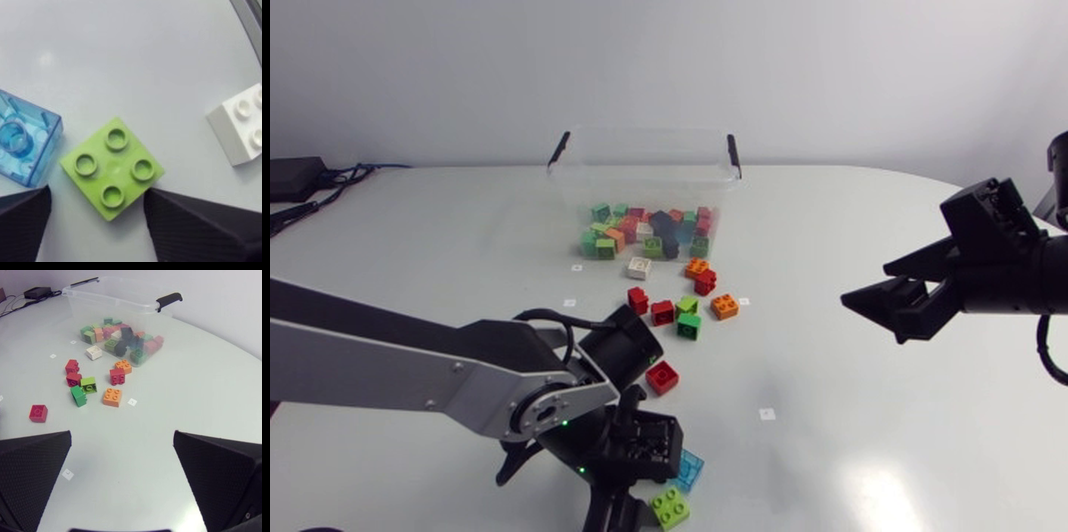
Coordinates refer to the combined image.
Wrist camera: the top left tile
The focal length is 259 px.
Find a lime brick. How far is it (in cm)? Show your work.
Pixel: (113, 169)
Edges: (87, 139), (136, 199)
Apparent size = √((136 - 87)² + (199 - 139)²) = 77 px
True size ≈ 3.1 cm
Depth = focal length · true size / apparent size = 259 · 3.1 / 77 = 10.4 cm
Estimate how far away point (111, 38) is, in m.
0.142
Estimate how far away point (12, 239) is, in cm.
7.1
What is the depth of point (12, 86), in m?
0.130
